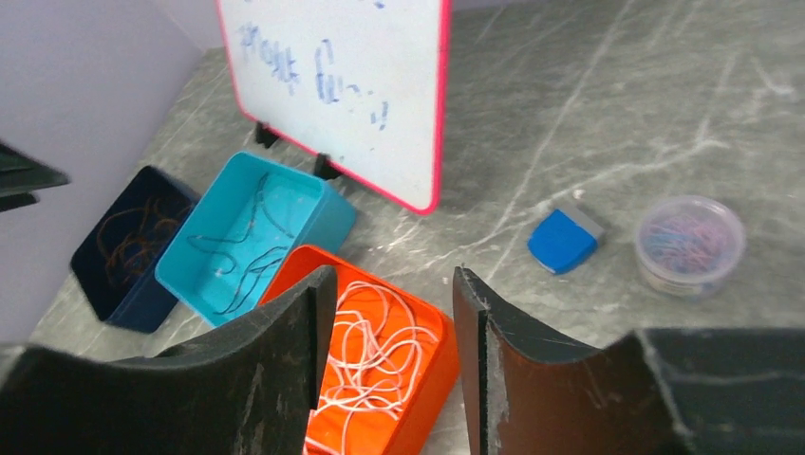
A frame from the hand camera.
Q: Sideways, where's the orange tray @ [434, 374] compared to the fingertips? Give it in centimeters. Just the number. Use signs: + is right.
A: 2.4
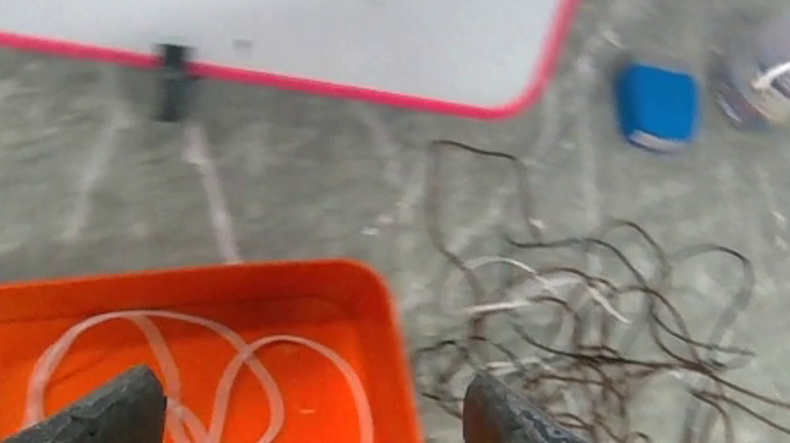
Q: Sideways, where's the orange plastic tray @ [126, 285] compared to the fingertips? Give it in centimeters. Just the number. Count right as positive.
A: -7.6
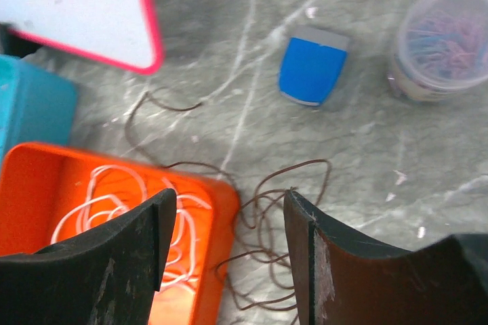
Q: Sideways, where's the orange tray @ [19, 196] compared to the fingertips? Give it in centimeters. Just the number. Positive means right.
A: -18.2
